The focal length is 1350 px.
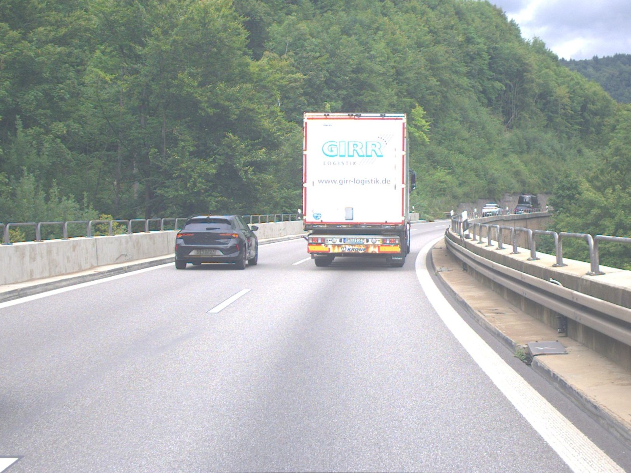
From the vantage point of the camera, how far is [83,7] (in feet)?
260

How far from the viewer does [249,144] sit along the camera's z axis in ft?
234

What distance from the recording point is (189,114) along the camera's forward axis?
7606 cm

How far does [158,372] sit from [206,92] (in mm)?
56077

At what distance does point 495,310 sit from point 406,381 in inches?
287

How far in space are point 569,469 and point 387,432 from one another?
5.75 ft

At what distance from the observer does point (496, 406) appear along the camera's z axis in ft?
34.6

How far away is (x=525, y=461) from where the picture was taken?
8288mm

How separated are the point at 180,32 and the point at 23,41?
11989mm

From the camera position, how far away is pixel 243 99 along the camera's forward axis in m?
72.0

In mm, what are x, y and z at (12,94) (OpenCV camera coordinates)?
(-13605, -6370, 60793)

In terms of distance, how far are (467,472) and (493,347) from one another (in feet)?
24.3

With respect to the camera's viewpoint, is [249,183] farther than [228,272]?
Yes

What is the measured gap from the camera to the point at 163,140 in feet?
249

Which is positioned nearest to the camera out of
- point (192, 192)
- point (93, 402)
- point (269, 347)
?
point (93, 402)

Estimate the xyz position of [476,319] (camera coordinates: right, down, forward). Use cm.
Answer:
(229, 117, 1926)

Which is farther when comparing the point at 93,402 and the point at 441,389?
the point at 441,389

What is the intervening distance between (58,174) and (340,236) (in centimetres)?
4021

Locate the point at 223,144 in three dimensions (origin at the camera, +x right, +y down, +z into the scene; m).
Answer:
(-4.95, -4.89, 72.44)

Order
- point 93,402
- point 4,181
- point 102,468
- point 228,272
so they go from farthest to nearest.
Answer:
point 4,181 > point 228,272 > point 93,402 > point 102,468

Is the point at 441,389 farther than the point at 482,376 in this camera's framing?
No

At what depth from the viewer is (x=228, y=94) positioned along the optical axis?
71293 mm

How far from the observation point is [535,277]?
17.1 metres
